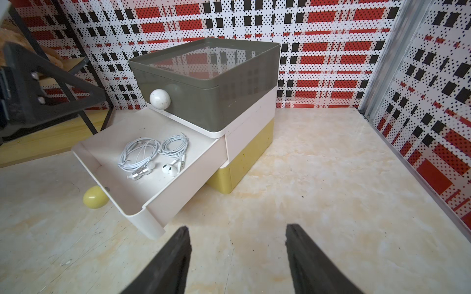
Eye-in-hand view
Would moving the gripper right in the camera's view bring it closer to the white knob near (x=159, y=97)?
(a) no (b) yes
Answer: a
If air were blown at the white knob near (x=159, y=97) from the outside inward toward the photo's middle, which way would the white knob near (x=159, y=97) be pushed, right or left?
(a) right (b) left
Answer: a
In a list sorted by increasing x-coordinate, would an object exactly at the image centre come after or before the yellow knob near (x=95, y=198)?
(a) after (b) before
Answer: a
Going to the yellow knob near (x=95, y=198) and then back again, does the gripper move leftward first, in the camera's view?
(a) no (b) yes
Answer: b
